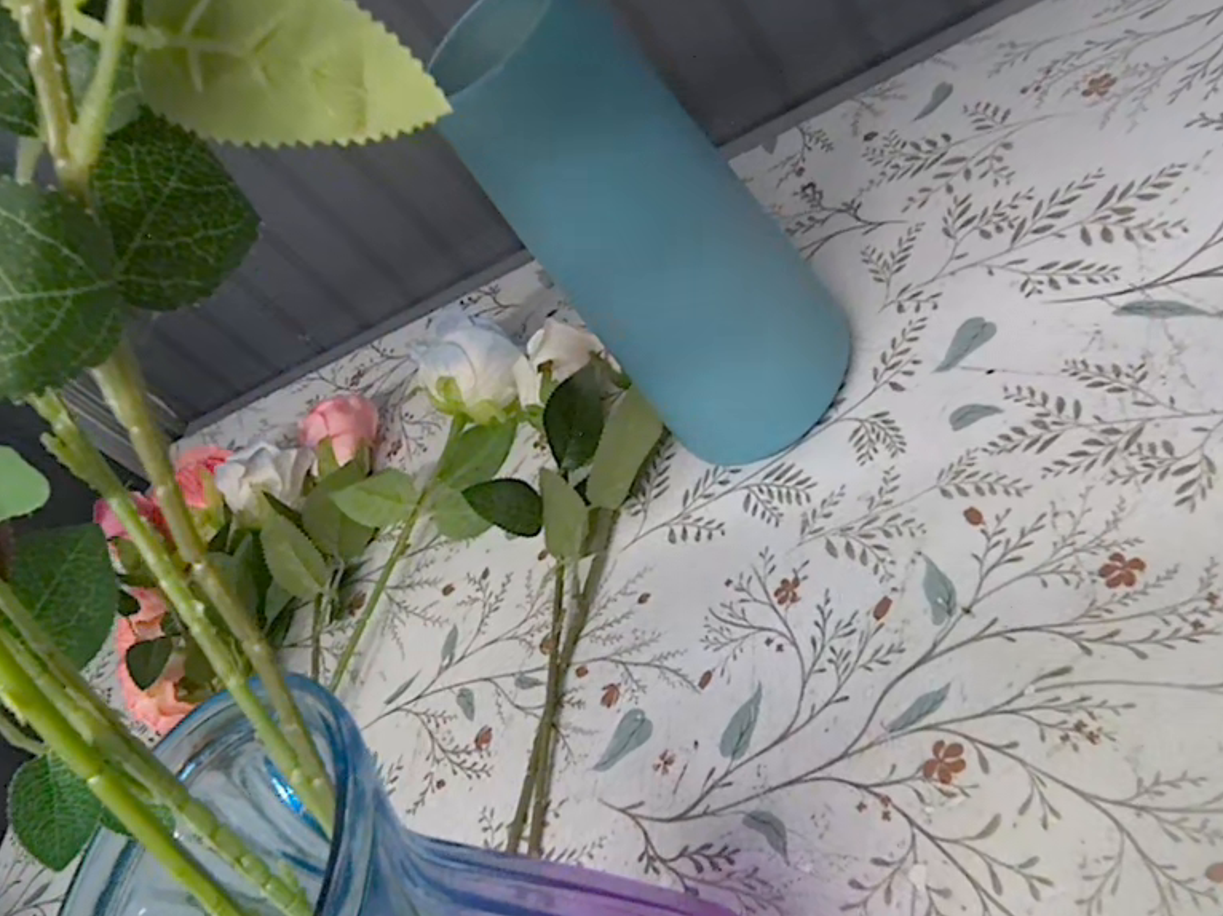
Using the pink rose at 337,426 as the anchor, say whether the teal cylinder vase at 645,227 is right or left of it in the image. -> right
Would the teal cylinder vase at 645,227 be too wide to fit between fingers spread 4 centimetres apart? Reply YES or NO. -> YES.
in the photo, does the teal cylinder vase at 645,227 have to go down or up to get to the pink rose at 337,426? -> down
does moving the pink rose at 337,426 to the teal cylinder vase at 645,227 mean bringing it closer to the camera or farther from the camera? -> closer
